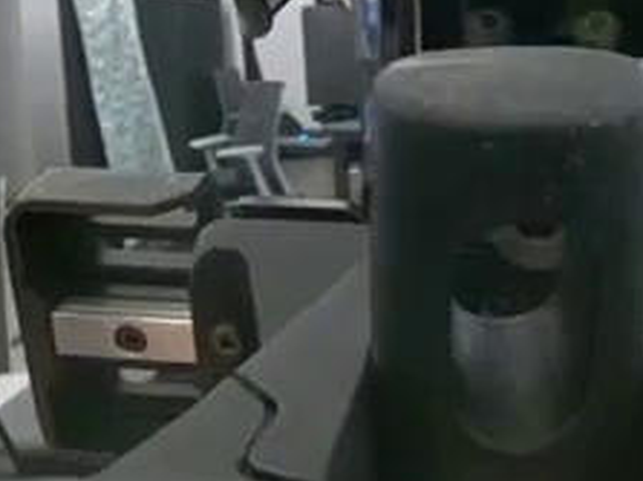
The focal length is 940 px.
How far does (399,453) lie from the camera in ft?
0.271

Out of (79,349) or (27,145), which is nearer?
(79,349)

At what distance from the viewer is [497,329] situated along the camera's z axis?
0.253 feet

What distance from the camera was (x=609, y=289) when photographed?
2.98 inches

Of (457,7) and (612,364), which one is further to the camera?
(457,7)

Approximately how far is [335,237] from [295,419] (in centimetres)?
8.4

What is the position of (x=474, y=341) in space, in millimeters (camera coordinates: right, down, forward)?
(13, 8, 78)

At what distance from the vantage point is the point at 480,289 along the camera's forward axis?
7.6 centimetres

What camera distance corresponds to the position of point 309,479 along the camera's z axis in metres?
0.063

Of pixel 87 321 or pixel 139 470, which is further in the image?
pixel 87 321

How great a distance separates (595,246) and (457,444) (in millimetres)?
21

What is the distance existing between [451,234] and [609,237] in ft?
0.042

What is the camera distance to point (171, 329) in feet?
0.573

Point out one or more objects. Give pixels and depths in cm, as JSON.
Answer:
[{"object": "black utensil handle", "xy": [514, 182], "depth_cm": 7.3}]

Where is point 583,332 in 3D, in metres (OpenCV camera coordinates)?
(0.022, 0.008, 0.077)

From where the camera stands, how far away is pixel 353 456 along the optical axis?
74mm

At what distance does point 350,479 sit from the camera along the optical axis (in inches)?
2.93
